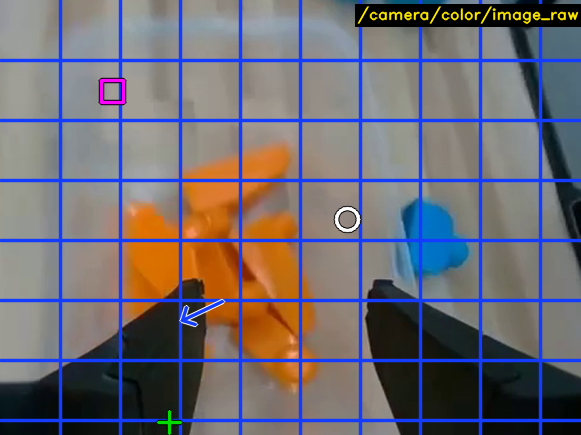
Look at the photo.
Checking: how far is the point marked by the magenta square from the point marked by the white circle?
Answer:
Around 251 mm.
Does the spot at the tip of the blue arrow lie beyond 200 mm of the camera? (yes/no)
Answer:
No.
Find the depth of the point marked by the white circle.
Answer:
Around 392 mm.
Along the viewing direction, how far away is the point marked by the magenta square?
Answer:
Around 381 mm.
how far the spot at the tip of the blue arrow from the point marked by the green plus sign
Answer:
Around 18 mm.
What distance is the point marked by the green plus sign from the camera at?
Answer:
Around 70 mm.
